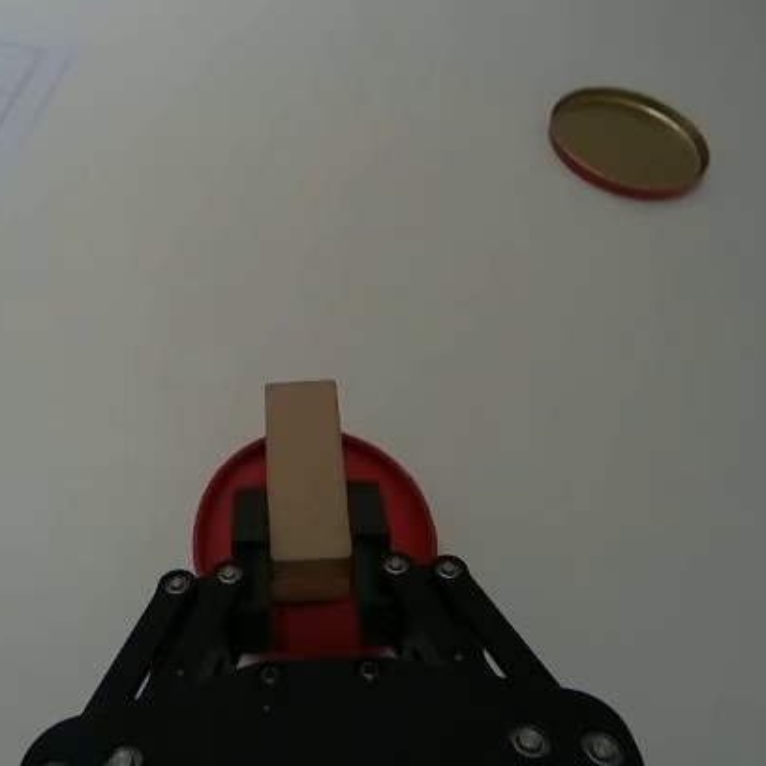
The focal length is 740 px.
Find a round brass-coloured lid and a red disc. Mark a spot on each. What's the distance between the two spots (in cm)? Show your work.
Round brass-coloured lid: at (620, 137), depth: about 30.5 cm
Red disc: at (308, 629), depth: about 16.7 cm
Offset in the image plane: about 19.7 cm
Depth offset = 30.5 - 16.7 = 13.8 cm
Total distance = sqrt(offset in the image plane^2 + depth offset^2) = sqrt(19.7^2 + 13.8^2) = 24.1 cm
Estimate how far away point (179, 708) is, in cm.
11.2
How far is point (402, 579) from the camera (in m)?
0.151
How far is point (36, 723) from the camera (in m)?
0.174
